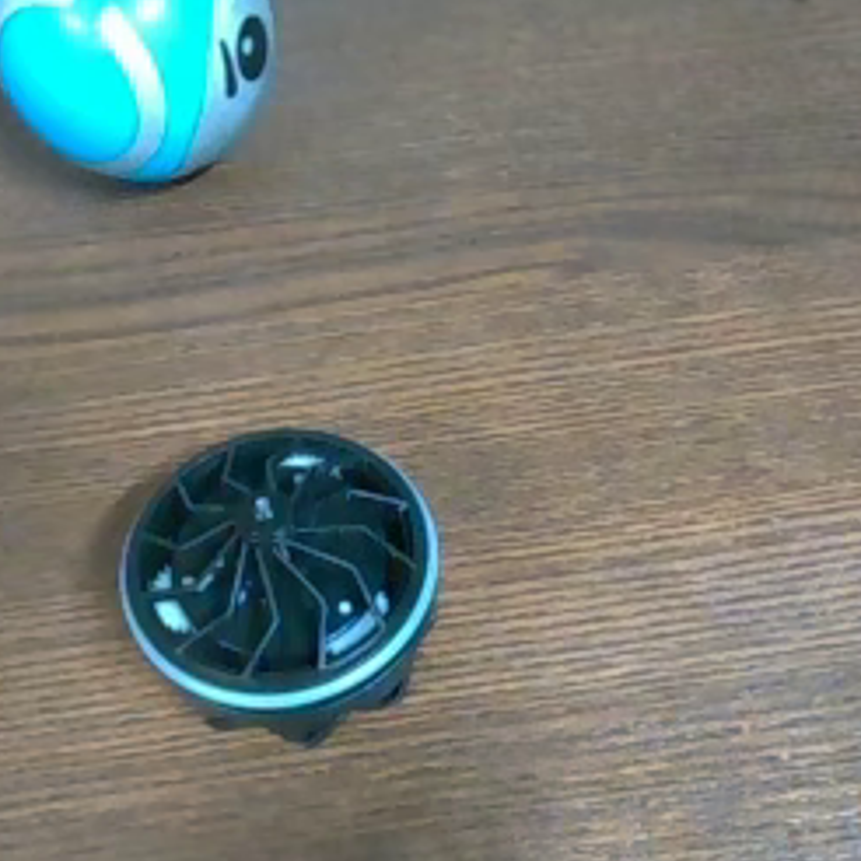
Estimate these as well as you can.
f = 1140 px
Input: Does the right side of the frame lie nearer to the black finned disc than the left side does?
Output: no
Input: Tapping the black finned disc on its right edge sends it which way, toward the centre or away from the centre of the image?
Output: away from the centre
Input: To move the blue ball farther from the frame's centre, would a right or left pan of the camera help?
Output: right
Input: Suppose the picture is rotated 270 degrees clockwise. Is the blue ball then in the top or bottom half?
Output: bottom
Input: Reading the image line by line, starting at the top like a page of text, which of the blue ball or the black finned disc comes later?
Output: the black finned disc
